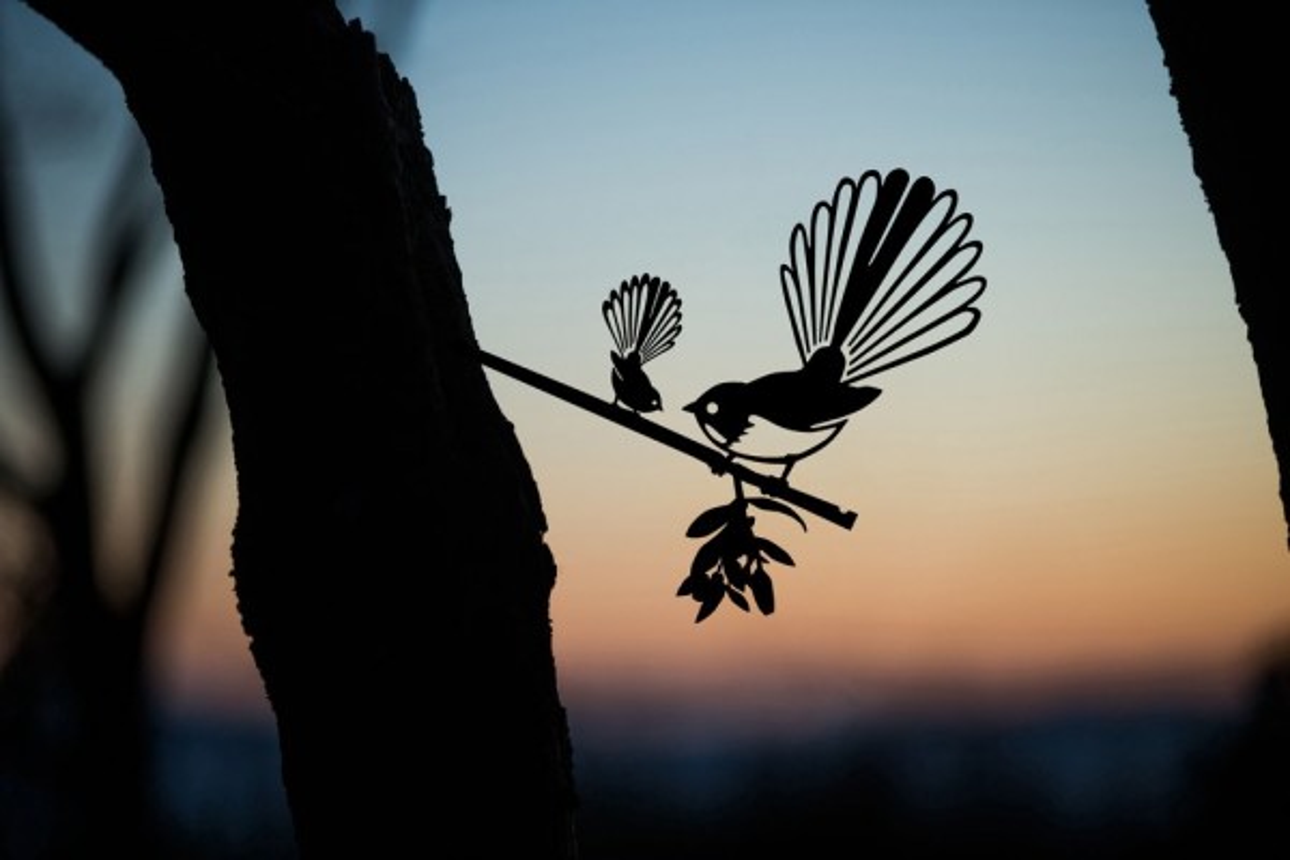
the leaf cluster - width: 0.07 metres
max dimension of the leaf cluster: 0.09 metres
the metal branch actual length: 0.26 metres
